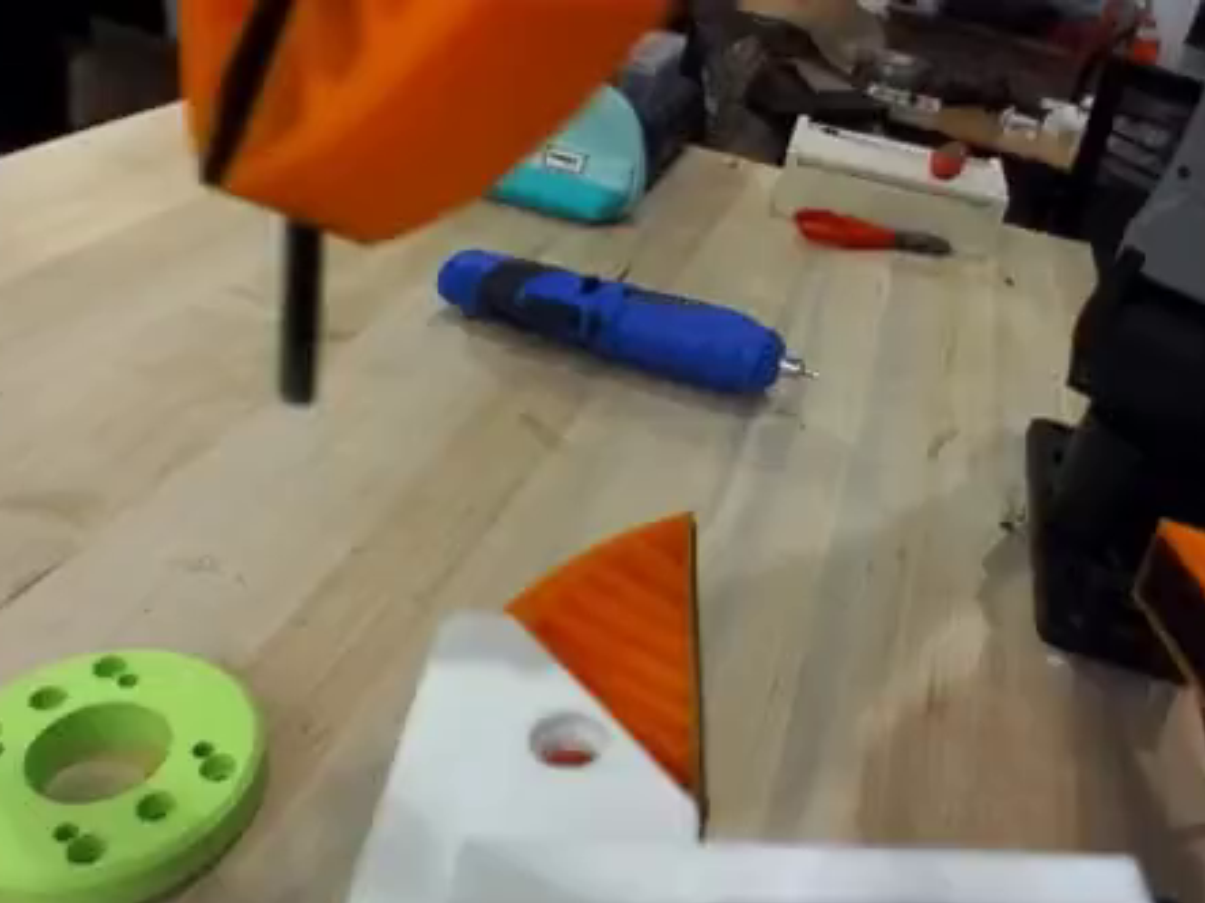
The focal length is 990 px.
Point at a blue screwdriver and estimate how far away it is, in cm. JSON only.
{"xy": [613, 316], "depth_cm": 55.8}
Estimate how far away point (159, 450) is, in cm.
44.4
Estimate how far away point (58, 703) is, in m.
0.311
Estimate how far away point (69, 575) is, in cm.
37.4
